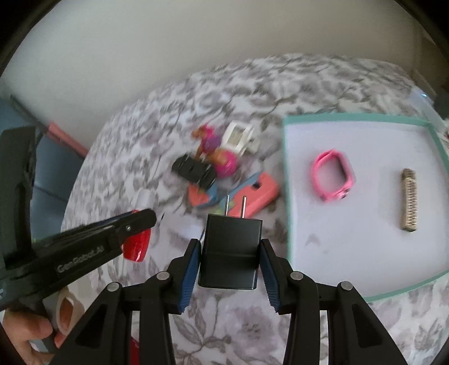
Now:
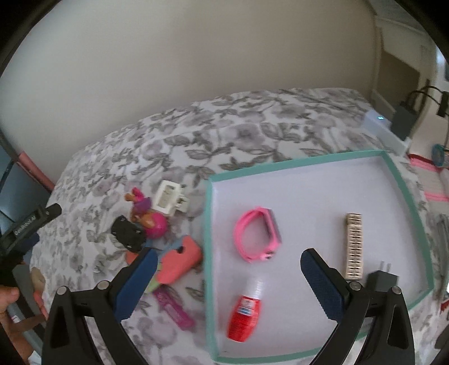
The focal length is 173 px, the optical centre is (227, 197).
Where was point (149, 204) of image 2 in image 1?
[219, 142]
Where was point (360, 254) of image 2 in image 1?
[415, 205]
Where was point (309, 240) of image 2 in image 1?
[375, 186]
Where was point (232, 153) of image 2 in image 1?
[297, 103]
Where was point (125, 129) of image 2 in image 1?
[170, 86]
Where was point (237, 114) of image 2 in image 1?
[295, 71]
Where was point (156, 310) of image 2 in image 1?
hidden
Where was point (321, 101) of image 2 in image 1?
[371, 70]
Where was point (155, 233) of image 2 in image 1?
[226, 170]
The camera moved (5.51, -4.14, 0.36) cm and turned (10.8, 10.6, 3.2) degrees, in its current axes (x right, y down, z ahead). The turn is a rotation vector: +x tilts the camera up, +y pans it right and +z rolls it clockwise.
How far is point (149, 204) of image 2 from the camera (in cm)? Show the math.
Match in image 1: (219, 142)
Lens distortion: too large to triangulate
Depth ≈ 23.2 cm
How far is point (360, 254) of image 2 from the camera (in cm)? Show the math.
Match in image 1: (415, 205)
Lens distortion: too large to triangulate
Depth ≈ 14.4 cm
